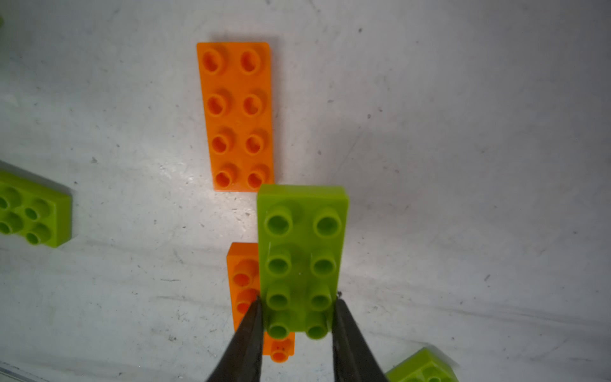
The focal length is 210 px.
1. What's the minimum gripper opening that fits around the orange brick seen at column 234, row 64 (m)? Number only.
0.031
2. checking depth order, the lime brick seen at column 423, row 368 or the orange brick seen at column 234, row 64 nearer the camera?
orange brick
3. what is distance between the orange brick seen at column 234, row 64 and the lime-green brick seen at column 47, row 215
(Unit: m) Number only.
0.134
